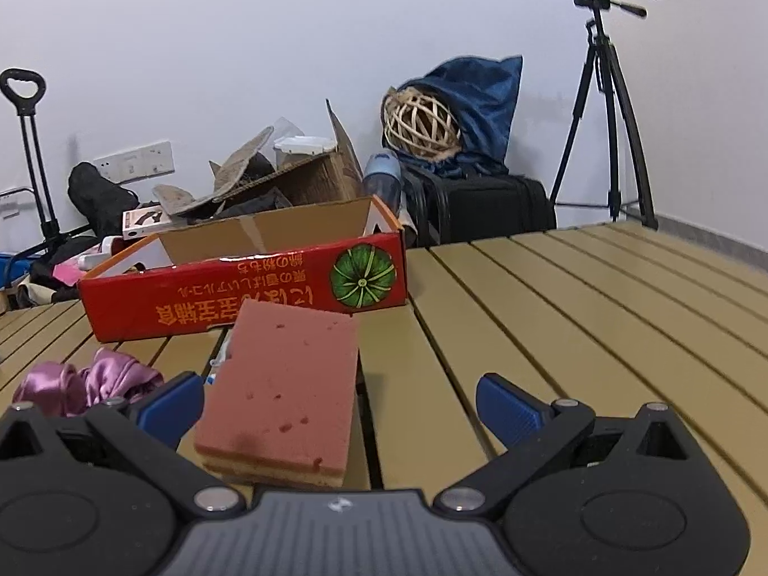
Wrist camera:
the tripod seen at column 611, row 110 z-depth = 81.9 cm
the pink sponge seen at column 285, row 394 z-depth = 19.9 cm
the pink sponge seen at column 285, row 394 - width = 7.2 cm
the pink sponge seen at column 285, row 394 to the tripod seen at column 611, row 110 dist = 104.2 cm
